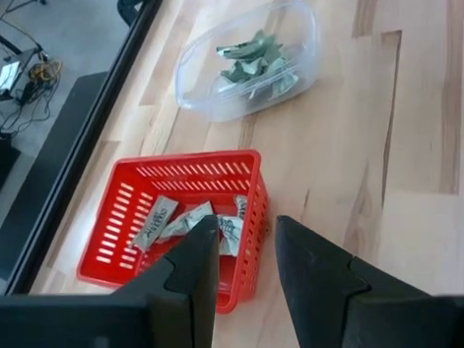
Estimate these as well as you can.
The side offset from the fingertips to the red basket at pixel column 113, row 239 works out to 10.7 centimeters to the left.
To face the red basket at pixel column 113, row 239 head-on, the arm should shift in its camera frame down.
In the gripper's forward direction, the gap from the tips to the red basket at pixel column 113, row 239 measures 15.7 centimeters.
